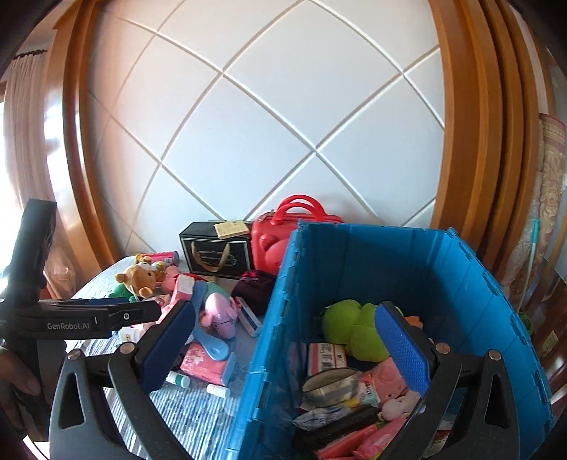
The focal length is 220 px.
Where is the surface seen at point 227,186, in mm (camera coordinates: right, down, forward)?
(-202, -194, 762)

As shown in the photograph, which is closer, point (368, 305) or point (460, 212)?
point (368, 305)

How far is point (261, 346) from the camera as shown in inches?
8.97

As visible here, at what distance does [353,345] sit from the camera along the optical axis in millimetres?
423

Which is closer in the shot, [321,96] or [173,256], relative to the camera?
[321,96]

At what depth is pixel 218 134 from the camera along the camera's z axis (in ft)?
2.197

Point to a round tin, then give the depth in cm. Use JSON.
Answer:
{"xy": [330, 386], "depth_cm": 32.0}

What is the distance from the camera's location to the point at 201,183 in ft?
2.516

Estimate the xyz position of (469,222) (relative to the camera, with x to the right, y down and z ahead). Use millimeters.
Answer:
(641, -60, 546)

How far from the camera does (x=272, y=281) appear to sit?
26.86 inches

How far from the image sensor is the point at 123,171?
0.775 meters

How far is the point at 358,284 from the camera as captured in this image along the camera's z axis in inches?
21.77

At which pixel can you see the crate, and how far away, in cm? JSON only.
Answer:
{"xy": [443, 269], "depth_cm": 44.0}

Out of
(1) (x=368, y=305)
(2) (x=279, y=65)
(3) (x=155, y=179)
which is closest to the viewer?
(1) (x=368, y=305)

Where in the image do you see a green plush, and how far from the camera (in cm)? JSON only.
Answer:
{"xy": [354, 326], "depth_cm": 43.6}

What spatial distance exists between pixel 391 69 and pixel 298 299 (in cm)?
73.4

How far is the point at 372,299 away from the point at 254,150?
59.6cm

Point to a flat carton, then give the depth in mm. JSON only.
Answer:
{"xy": [326, 357], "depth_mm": 427}

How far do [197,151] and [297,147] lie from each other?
0.363m

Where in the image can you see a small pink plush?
(397, 403)

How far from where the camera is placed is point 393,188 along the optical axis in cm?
67.7

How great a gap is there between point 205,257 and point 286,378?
606 mm
